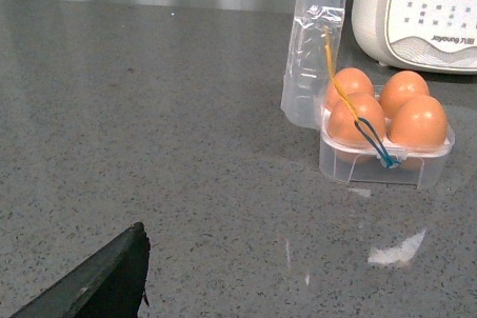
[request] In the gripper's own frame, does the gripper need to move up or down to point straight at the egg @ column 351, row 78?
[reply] down
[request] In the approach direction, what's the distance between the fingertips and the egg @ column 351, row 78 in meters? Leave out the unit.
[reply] 0.242
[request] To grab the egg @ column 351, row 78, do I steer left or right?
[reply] right
